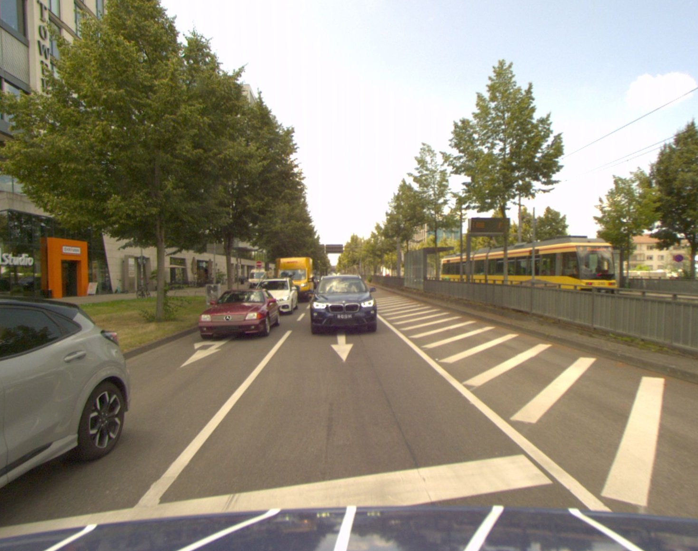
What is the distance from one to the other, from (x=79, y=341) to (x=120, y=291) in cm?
3739

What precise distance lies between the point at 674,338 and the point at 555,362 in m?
1.84

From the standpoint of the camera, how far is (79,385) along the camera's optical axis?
3.61 metres

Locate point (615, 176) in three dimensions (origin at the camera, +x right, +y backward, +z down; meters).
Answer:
(15.50, -25.32, -5.70)

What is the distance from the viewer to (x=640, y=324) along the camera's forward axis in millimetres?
7618

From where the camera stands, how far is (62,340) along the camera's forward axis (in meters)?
3.76

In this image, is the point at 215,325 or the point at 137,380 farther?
the point at 215,325

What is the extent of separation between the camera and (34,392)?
3164mm

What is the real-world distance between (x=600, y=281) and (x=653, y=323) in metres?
15.9

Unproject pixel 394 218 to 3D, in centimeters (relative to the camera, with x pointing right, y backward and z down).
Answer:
(355, -3364, -434)

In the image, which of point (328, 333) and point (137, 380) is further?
point (328, 333)

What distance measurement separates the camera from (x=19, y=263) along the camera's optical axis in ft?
85.1

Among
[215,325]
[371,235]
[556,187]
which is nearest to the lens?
[215,325]

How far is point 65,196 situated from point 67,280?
22.0 metres

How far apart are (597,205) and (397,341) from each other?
22.1 meters

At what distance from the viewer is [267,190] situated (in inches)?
901

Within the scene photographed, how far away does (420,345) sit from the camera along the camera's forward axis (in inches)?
399

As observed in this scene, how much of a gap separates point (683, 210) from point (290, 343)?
1550 inches

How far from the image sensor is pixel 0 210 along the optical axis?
24.8 m

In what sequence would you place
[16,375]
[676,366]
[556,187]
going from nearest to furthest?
[16,375], [676,366], [556,187]

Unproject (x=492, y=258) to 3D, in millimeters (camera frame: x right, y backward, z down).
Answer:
(10995, -33120, -1279)

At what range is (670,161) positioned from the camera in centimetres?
3497

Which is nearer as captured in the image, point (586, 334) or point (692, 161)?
point (586, 334)
